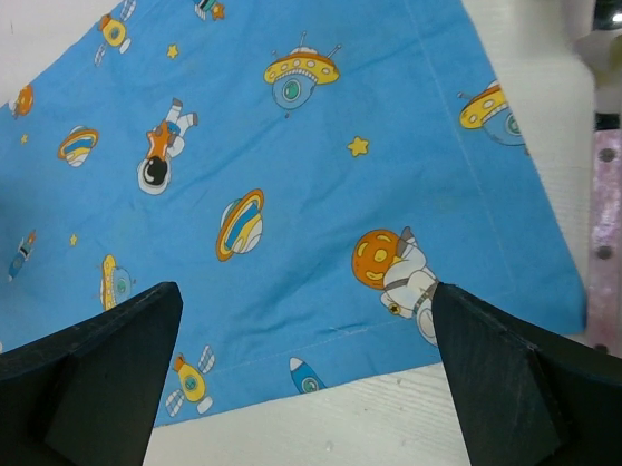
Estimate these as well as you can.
I'd like the distance from the camera to point (275, 137). (in centimeters) No need to be exact. Format: JSON Answer: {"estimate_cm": 30}
Estimate how far point (83, 125) lies from the spoon located at (609, 10) in the physical scene. (in centimeters) No need to be exact. Format: JSON Answer: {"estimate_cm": 40}
Need depth of the spoon located at (609, 10) from the camera. (in centimeters) No need to be exact. Format: JSON Answer: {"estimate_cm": 20}
Estimate the camera's range to point (83, 125). (in centimeters) No need to be exact. Format: JSON Answer: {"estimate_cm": 40}
Measure point (476, 172) to point (462, 96), straight line. (in centimeters) No need to be exact. Format: JSON Answer: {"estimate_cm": 4}
please estimate depth for point (476, 172)
(in centimeters) No need to be exact. Format: JSON Answer: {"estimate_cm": 24}
